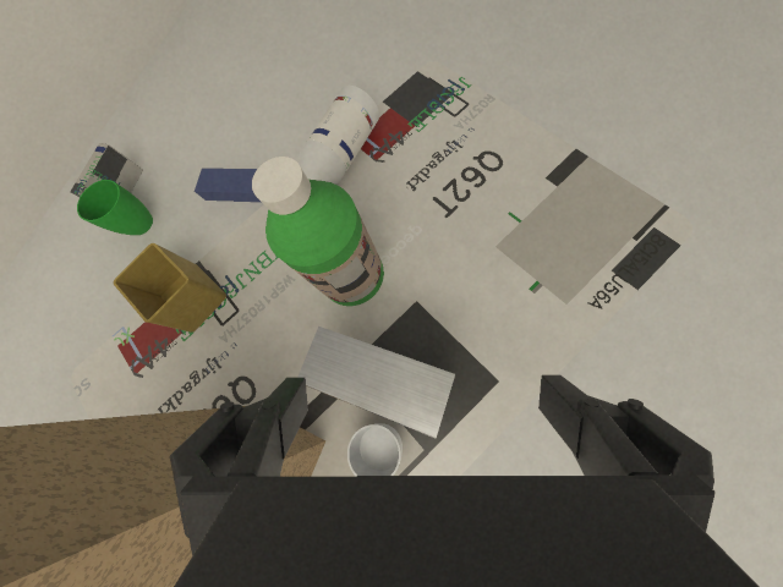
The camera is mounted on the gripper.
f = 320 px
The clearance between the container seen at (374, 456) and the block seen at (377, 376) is 0.014 meters.
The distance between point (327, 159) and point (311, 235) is 0.157 meters.
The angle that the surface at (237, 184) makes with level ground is 0 deg.
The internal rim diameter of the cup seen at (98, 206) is 0.048 meters.
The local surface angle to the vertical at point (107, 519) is 0 deg.
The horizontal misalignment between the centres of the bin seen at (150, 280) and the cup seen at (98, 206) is 0.133 meters.
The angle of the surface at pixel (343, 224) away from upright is 33 deg.
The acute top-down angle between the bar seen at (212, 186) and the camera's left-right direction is 7 deg.
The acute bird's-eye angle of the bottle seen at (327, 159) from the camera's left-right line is 62 deg.
